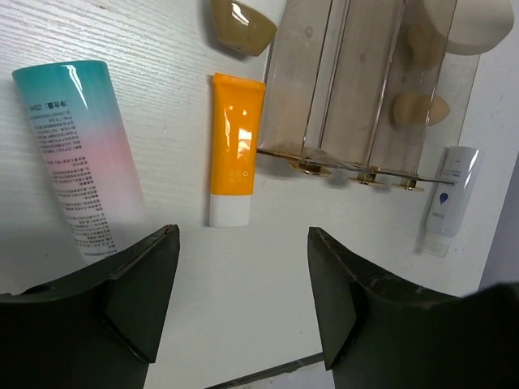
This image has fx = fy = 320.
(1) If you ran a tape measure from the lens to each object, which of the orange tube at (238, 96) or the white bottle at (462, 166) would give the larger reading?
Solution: the white bottle
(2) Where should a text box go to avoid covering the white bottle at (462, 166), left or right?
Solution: left
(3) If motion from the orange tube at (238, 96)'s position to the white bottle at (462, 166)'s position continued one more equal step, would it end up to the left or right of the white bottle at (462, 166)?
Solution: right
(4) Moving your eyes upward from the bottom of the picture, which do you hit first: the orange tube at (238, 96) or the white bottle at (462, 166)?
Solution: the white bottle
